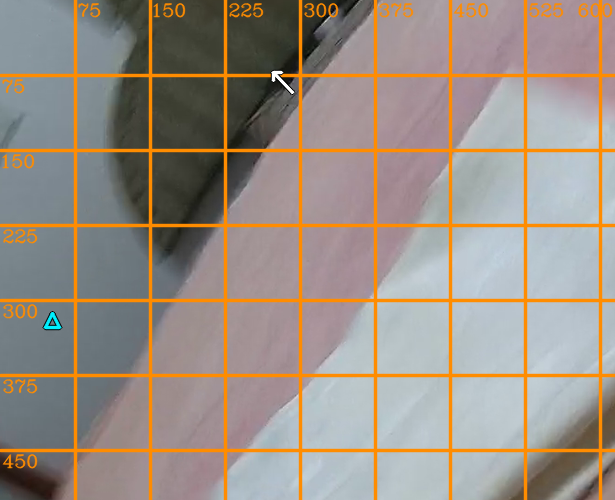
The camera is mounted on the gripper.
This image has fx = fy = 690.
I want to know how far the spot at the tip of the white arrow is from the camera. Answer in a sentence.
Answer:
The distance between the camera and the spot at the tip of the white arrow comes out to 1.52 m.
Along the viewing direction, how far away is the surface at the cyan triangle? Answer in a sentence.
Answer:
The surface at the cyan triangle appears at a camera distance of 1.69 m.
